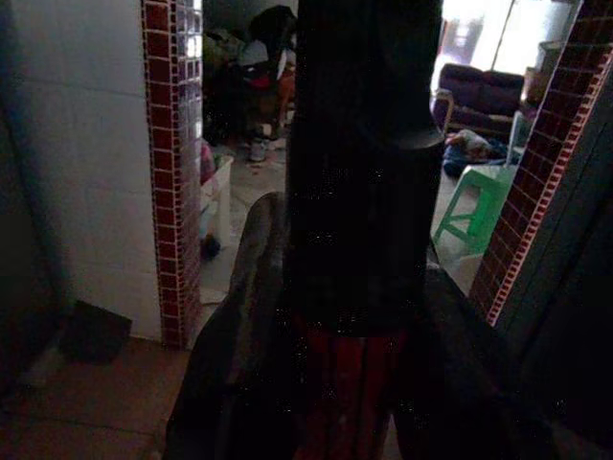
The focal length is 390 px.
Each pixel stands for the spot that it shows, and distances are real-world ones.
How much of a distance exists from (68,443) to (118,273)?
38.3cm

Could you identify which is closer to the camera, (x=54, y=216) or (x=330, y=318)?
(x=330, y=318)

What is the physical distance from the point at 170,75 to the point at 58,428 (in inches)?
31.56

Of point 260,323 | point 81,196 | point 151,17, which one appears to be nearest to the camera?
point 260,323

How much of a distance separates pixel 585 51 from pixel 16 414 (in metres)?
1.448

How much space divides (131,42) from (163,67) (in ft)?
0.239

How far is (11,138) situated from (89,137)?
0.148 metres

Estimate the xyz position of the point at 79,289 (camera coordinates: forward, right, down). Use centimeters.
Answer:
(102.7, -61.3, 16.3)

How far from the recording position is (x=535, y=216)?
870mm

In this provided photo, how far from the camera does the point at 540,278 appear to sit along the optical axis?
901mm

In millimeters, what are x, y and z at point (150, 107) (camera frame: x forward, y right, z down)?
(801, -331, -250)

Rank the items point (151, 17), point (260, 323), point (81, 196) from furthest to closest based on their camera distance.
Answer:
1. point (81, 196)
2. point (151, 17)
3. point (260, 323)

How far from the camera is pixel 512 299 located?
0.938m

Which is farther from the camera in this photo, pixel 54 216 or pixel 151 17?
pixel 54 216

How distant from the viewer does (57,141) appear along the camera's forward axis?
2.809 feet

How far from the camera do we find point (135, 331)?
3.544ft

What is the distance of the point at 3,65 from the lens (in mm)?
791

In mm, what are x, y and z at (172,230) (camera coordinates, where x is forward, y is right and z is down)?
(919, -326, 5)

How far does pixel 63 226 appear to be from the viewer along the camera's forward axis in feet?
3.099

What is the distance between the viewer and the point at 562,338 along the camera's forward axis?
0.926 metres

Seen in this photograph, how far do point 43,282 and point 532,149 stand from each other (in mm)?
1216

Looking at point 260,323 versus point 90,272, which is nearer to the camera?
point 260,323

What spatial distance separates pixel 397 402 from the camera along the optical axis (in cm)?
7.3
